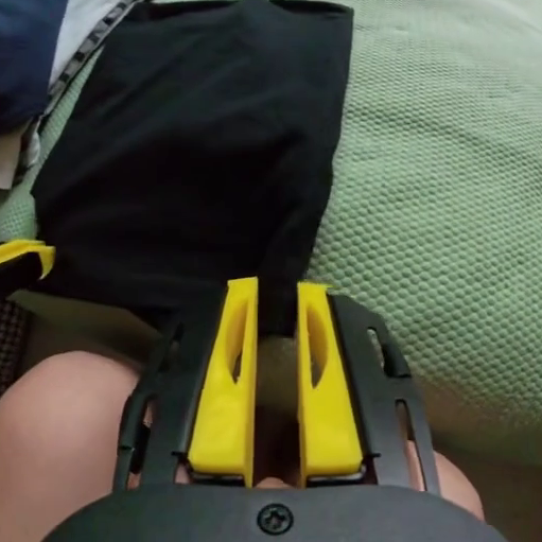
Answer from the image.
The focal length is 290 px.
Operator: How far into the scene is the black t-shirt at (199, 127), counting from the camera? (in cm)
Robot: 20.9
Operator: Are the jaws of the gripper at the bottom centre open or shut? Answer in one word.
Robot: Open
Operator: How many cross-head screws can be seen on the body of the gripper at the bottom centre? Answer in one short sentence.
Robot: There is one screw.
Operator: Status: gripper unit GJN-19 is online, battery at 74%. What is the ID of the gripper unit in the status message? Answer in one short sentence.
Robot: The gripper unit's ID is GJN-19.
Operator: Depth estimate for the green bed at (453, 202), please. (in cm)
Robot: 19.9
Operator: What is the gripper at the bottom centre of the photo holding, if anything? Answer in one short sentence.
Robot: It isn't holding anything.
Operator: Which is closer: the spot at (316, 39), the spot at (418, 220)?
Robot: spot at (418, 220)
